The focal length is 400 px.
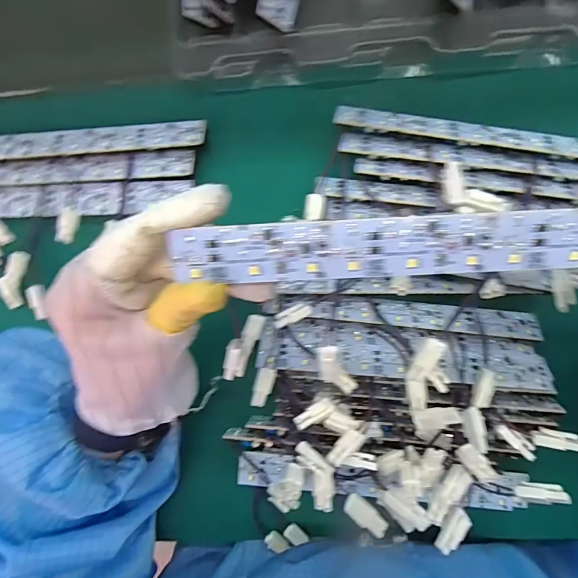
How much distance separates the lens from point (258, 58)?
293 millimetres

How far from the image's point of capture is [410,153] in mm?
278

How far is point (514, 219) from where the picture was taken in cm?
15.2

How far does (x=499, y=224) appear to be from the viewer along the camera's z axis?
0.500 ft

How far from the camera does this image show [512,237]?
6.06 inches

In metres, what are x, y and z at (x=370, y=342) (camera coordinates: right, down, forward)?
(0.058, 0.038, 0.276)

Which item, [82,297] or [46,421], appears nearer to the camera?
[82,297]

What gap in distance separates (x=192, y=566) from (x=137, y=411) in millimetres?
199

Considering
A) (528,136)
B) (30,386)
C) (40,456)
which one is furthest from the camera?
(528,136)

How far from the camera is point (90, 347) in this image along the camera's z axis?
6.92 inches

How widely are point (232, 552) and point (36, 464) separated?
17.7 centimetres

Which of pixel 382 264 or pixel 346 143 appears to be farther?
pixel 346 143

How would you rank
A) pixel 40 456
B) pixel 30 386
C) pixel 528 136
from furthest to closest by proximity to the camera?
pixel 528 136 → pixel 30 386 → pixel 40 456

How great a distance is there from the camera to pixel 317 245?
6.21 inches

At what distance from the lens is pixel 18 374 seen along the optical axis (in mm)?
233

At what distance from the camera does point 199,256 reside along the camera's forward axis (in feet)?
0.53

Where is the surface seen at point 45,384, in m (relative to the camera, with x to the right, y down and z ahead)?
(-0.145, 0.058, 0.238)

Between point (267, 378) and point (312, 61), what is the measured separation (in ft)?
0.73

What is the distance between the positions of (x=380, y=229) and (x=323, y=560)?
215 mm

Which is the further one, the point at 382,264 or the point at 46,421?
the point at 46,421

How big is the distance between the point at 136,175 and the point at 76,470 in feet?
0.67

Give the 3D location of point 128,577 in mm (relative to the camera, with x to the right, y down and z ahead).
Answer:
(-113, 204, 273)

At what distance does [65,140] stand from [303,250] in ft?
0.82
